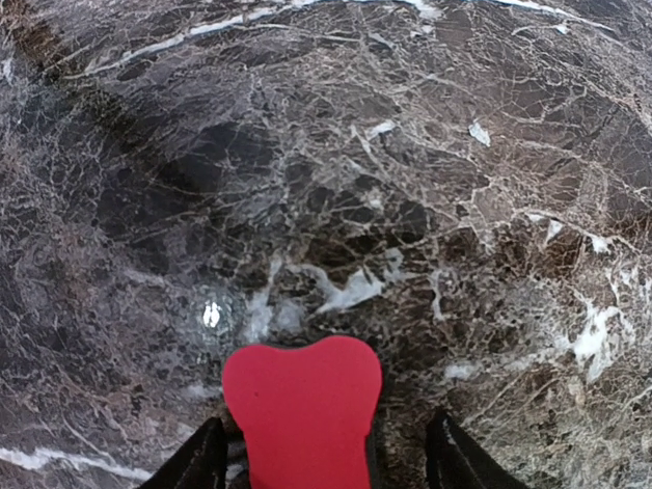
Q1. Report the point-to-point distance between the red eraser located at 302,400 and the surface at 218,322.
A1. 0.039 m

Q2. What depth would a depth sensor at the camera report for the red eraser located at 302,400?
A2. 0.081 m

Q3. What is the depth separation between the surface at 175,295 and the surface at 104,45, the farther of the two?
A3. 0.026 m

